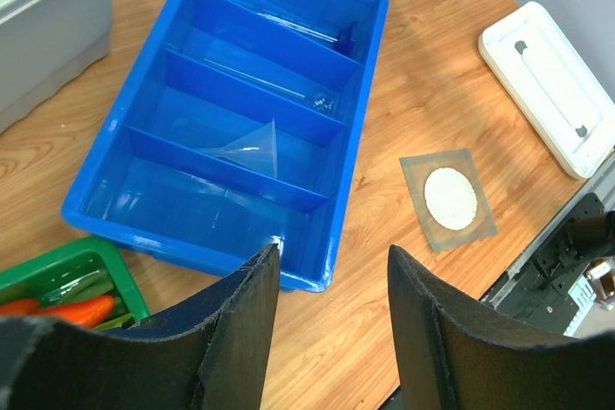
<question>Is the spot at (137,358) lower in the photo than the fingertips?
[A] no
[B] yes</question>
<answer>B</answer>
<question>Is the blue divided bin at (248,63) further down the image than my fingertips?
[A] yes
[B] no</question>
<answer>B</answer>
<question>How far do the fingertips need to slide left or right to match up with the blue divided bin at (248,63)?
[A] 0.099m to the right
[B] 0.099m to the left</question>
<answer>B</answer>
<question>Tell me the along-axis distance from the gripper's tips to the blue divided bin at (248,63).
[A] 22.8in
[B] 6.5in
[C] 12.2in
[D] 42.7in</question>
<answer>C</answer>
